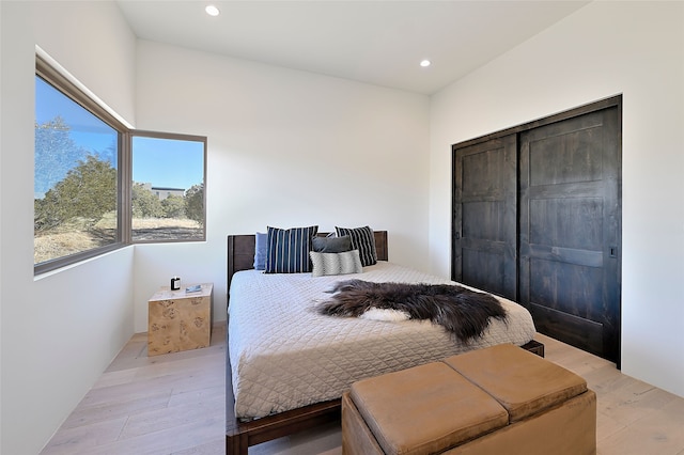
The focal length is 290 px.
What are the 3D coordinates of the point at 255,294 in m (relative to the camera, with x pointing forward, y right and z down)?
(2.13, -0.64, 0.50)

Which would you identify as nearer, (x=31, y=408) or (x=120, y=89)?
(x=31, y=408)

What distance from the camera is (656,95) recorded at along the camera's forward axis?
2.02 metres

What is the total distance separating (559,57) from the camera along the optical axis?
2.62 m

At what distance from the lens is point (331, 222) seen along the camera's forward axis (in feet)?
11.9

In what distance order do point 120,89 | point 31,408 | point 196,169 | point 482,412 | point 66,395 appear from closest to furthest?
1. point 482,412
2. point 31,408
3. point 66,395
4. point 120,89
5. point 196,169

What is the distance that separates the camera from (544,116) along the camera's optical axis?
2.77m

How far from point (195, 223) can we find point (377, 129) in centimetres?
256

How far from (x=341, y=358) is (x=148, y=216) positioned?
2.60m

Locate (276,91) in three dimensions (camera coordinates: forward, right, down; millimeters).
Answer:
(3338, -765, -1586)

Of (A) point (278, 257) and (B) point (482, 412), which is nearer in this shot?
(B) point (482, 412)

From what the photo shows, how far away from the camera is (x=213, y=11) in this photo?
2.42 metres

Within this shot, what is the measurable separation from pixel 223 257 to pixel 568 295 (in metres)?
3.46

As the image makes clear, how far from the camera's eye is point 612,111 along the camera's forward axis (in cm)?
232

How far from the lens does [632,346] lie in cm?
215

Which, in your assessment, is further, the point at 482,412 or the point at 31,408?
the point at 31,408

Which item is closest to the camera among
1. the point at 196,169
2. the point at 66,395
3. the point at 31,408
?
the point at 31,408

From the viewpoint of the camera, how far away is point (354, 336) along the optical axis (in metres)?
1.47

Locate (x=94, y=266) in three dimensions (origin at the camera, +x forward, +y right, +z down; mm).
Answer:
(2033, -1754, 277)

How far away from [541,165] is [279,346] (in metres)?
2.98

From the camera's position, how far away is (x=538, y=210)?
9.51 feet

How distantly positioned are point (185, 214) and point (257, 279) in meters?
1.19

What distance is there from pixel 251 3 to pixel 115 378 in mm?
3063
